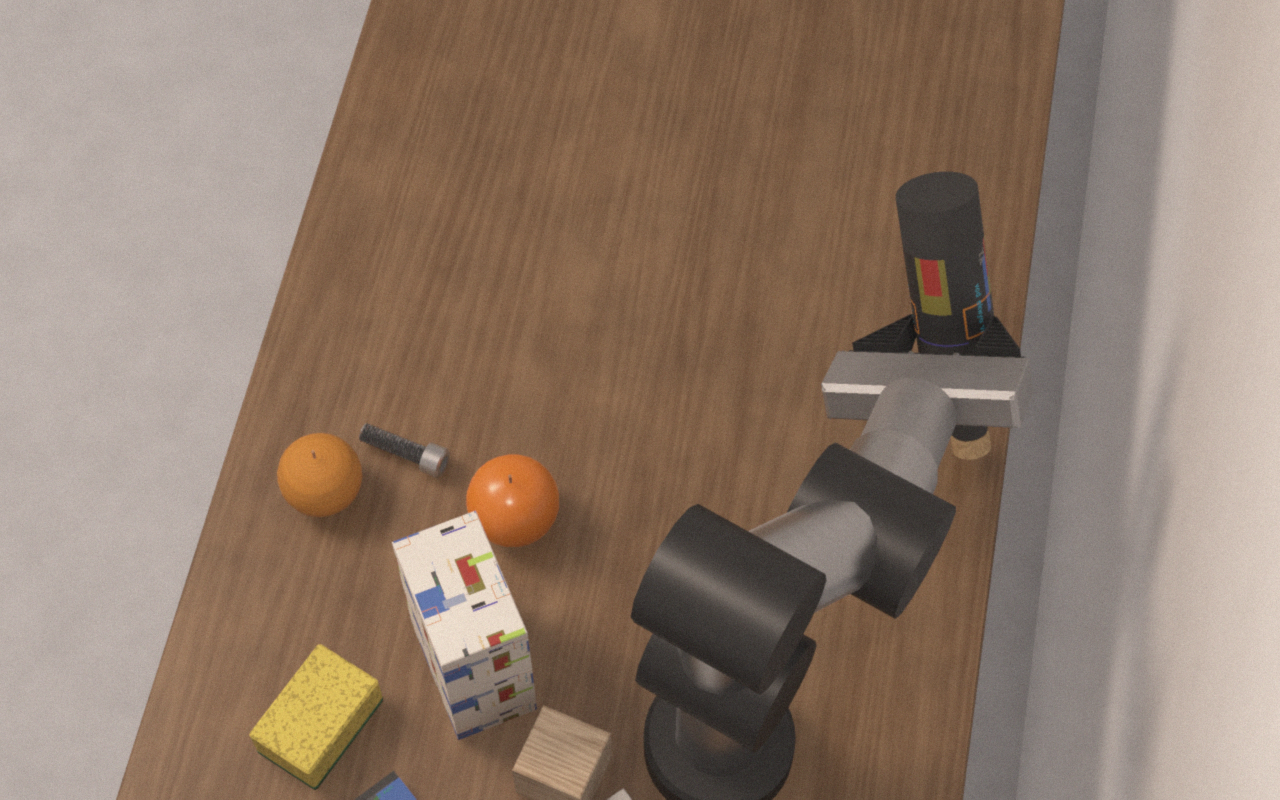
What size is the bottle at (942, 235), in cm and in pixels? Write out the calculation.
True size: about 13.5 cm
Opposite edges: (934, 172), (957, 352)
Size in pixels = sqrt((957 - 934)^2 + (352 - 172)^2) = 181 px
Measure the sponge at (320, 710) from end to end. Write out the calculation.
True size: about 9.1 cm
Opposite edges: (279, 766), (354, 665)
Size in pixels = sqrt((354 - 279)^2 + (766 - 665)^2) = 126 px
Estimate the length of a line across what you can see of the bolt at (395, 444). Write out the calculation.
True size: about 7.5 cm
Opposite edges: (361, 431), (446, 464)
Size in pixels = sqrt((446 - 361)^2 + (464 - 431)^2) = 91 px
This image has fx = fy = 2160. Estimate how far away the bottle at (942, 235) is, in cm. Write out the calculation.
Depth = focal length * true size / size in pixels = 2160 * 13.5 / 181 = 161.1 cm
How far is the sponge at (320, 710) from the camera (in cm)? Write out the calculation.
Depth = focal length * true size / size in pixels = 2160 * 9.1 / 126 = 156.0 cm
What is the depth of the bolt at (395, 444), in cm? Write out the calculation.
Depth = focal length * true size / size in pixels = 2160 * 7.5 / 91 = 178.0 cm
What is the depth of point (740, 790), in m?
1.553
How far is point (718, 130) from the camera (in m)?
1.870
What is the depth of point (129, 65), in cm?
273.9
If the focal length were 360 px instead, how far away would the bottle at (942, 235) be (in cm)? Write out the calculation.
Depth = focal length * true size / size in pixels = 360 * 13.5 / 181 = 26.9 cm
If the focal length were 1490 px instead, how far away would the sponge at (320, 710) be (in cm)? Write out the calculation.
Depth = focal length * true size / size in pixels = 1490 * 9.1 / 126 = 107.6 cm
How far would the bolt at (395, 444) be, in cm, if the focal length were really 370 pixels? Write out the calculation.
Depth = focal length * true size / size in pixels = 370 * 7.5 / 91 = 30.5 cm
